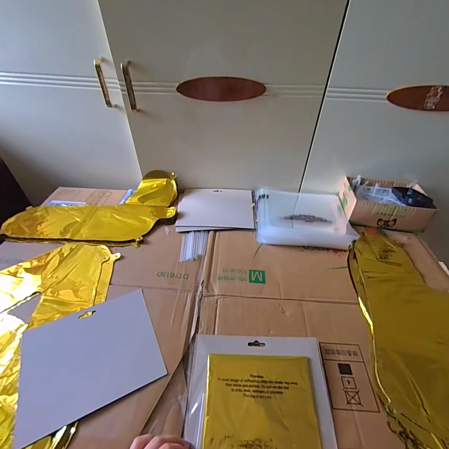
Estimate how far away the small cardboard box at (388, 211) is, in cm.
62.7
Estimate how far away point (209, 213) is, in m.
0.654
